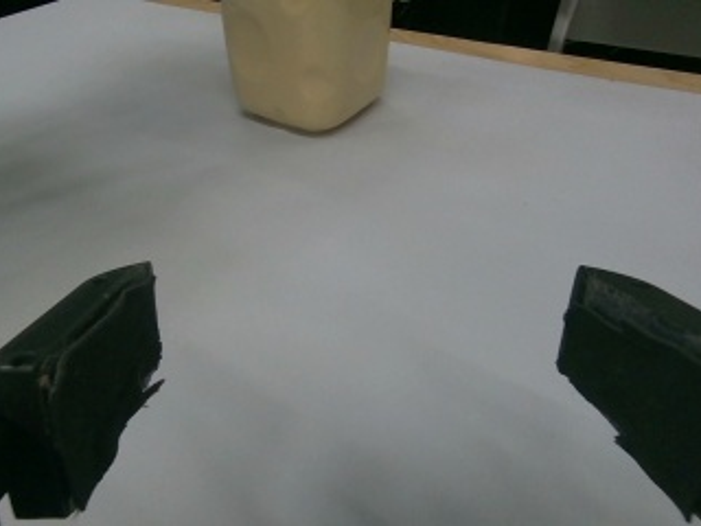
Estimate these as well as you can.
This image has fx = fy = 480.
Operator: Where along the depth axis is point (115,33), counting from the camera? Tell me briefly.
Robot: Relative to the camera, point (115,33) sits at a depth of 0.449 metres.
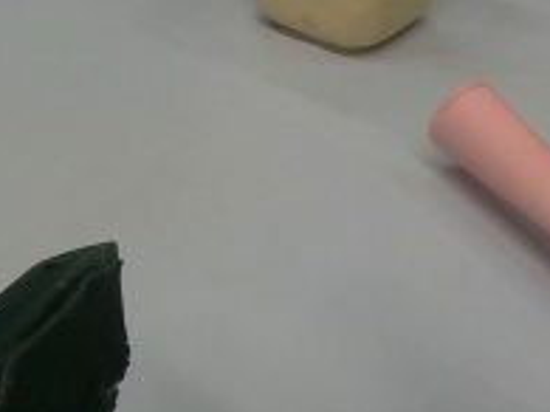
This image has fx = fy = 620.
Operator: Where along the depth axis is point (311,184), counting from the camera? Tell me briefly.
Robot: Relative to the camera, point (311,184) sits at a depth of 0.242 metres.
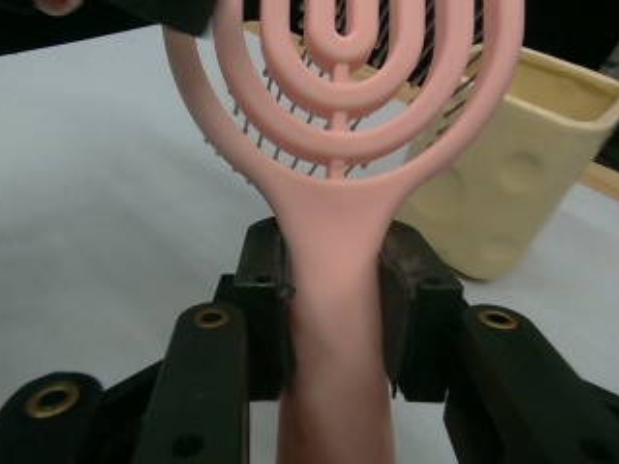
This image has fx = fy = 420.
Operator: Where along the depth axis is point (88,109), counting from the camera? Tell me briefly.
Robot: Relative to the camera, point (88,109) sits at a depth of 0.348 metres.
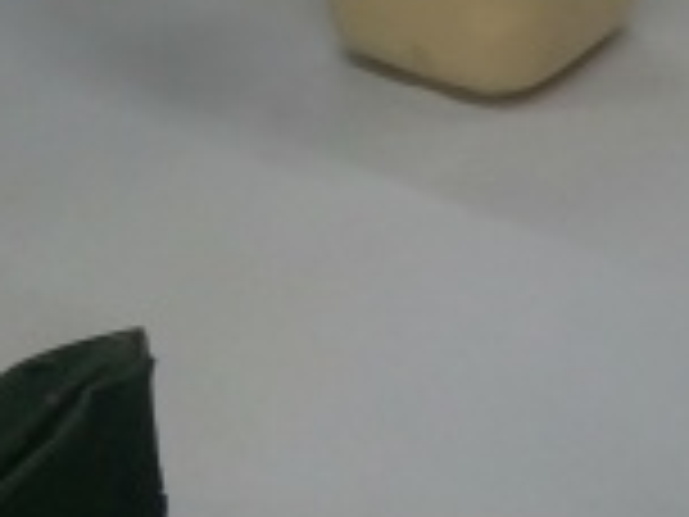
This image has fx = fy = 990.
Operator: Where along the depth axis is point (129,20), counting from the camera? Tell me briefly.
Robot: Relative to the camera, point (129,20) sits at a depth of 0.377 metres.
